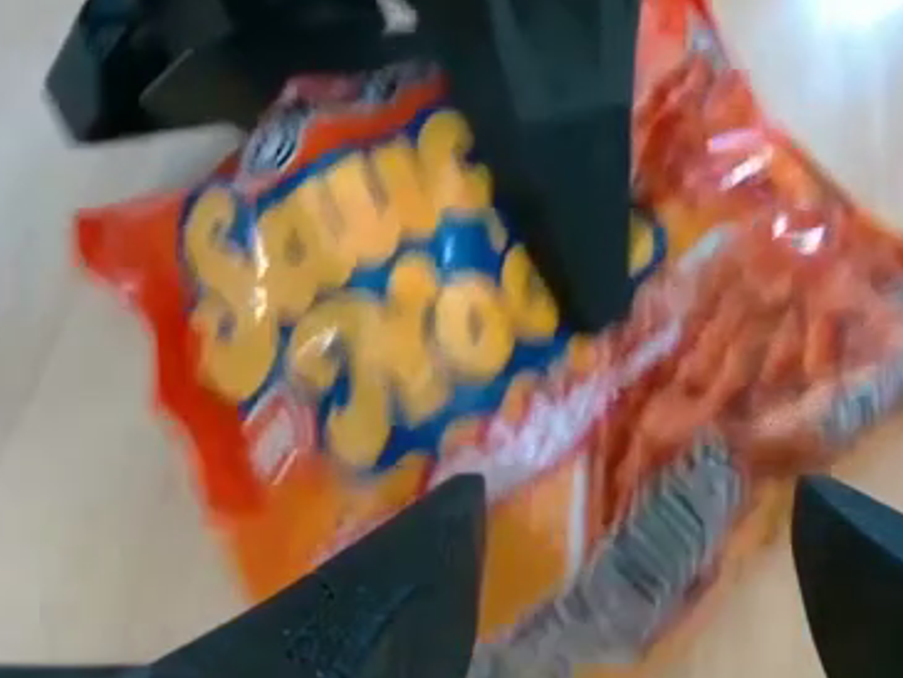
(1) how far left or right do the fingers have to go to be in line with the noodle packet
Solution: left: 0.036m
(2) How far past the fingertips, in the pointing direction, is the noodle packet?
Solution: 0.009m
